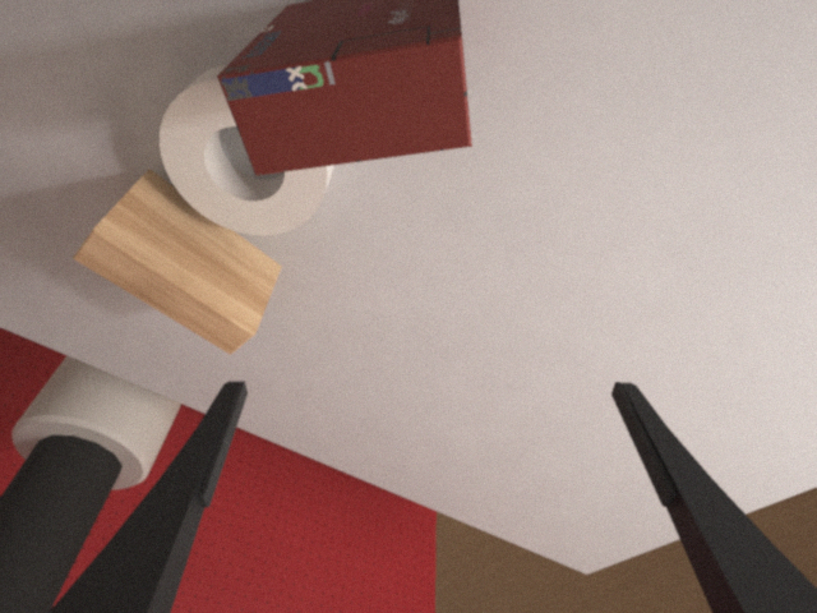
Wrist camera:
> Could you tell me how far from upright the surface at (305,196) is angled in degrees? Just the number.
90
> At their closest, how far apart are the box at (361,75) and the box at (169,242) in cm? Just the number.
8.2
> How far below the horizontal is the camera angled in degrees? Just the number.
49
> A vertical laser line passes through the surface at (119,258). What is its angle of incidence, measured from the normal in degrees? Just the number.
1
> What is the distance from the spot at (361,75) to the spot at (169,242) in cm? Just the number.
13.2
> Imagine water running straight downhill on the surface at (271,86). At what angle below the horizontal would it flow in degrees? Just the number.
0
